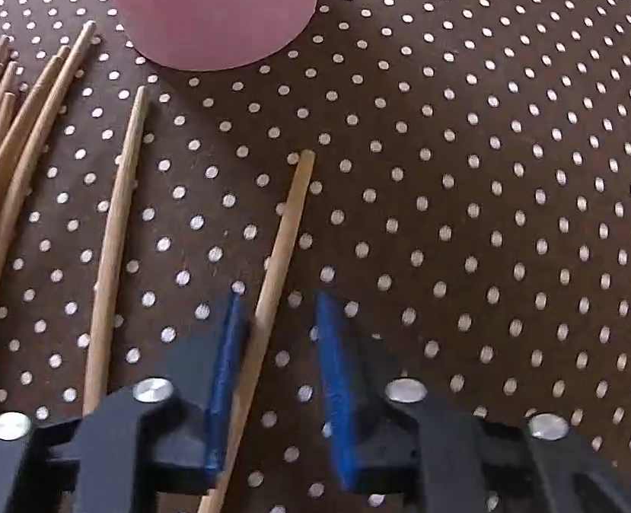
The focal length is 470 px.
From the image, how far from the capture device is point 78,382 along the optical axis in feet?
0.399

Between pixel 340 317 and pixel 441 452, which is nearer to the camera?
pixel 441 452

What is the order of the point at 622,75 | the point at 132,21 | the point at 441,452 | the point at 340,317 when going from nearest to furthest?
1. the point at 441,452
2. the point at 340,317
3. the point at 132,21
4. the point at 622,75

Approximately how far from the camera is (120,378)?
12.2cm

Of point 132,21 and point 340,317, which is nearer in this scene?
point 340,317

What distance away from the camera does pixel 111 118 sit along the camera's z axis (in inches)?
5.86

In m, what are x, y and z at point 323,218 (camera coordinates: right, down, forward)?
(0.002, -0.011, 0.139)

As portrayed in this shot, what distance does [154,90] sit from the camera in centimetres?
15.3

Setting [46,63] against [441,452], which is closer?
[441,452]

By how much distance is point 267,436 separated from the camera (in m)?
0.120

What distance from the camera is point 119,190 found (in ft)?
0.443

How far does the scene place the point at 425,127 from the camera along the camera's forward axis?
15.0 cm

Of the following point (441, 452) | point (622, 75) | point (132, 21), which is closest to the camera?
point (441, 452)

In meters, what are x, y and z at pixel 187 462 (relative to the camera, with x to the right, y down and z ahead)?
(-0.021, 0.036, 0.072)

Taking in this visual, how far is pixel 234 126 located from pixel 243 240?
1.58 inches

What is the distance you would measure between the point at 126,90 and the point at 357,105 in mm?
84

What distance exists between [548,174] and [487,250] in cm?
3.8

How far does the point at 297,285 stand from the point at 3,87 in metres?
0.140

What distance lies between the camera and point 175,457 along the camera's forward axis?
0.073 metres

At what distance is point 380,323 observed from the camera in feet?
0.426

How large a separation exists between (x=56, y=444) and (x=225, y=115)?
115mm

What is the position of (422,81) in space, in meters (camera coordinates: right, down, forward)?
(0.039, -0.061, 0.155)
